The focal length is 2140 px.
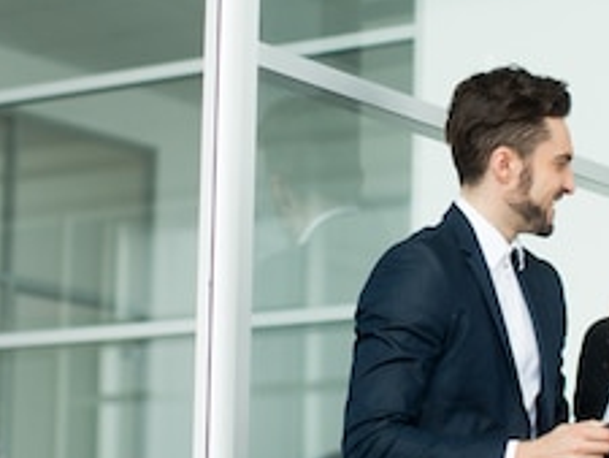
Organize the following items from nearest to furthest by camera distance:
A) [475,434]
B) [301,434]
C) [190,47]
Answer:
1. [475,434]
2. [301,434]
3. [190,47]

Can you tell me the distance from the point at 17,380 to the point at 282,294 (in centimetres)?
555

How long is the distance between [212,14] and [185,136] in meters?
4.52

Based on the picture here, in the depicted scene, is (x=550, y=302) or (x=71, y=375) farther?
(x=71, y=375)

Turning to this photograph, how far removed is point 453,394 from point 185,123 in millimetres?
4759

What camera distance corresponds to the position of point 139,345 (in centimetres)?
904

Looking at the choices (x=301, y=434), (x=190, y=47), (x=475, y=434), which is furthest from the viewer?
(x=190, y=47)

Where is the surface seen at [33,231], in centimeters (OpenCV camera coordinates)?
(-121, 1, 965)

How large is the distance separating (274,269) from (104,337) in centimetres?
367

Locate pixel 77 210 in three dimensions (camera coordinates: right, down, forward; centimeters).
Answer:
(-99, -8, 932)

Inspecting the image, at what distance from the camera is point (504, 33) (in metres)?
4.53

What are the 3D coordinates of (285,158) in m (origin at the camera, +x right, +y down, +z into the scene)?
(-0.03, -0.12, 3.77)

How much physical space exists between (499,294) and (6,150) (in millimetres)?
6184

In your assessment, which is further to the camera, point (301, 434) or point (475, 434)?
point (301, 434)

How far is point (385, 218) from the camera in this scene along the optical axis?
3970 millimetres

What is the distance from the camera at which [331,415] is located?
4.01 m

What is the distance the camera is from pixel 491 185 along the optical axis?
3621 mm

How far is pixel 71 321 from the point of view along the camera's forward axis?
9.39 meters

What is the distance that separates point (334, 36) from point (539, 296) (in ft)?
2.19

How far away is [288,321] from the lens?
149 inches

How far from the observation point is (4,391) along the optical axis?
29.9 ft

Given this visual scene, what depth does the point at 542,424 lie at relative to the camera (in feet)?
11.8

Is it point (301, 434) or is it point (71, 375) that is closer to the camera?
point (301, 434)
